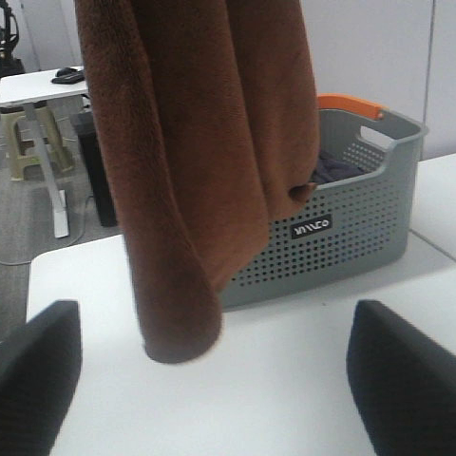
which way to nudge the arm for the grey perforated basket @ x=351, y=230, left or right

The answer is right.

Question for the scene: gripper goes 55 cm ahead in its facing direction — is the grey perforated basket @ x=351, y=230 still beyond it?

Nope

